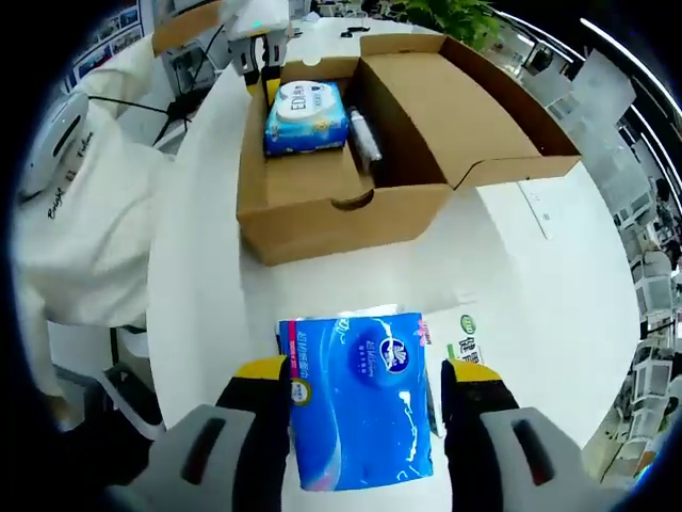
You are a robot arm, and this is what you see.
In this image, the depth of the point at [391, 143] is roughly 23.0 centimeters.
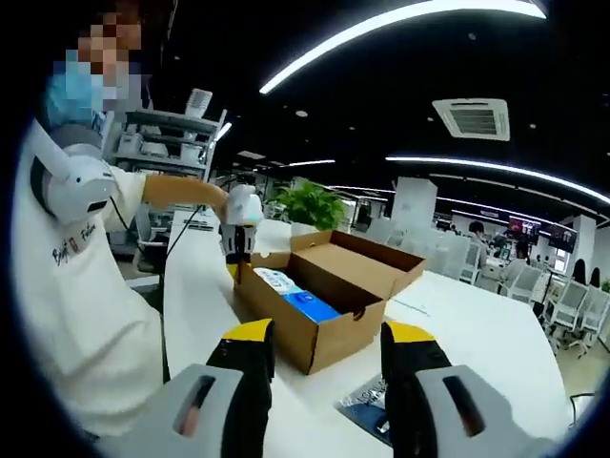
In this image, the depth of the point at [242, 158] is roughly 517.8 centimeters.
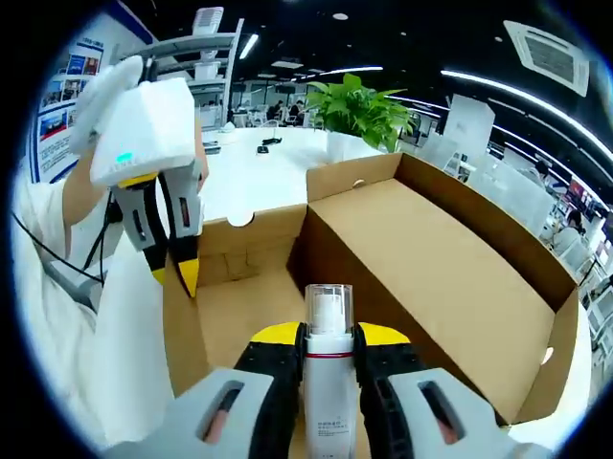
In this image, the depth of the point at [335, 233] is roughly 18.8 centimeters.
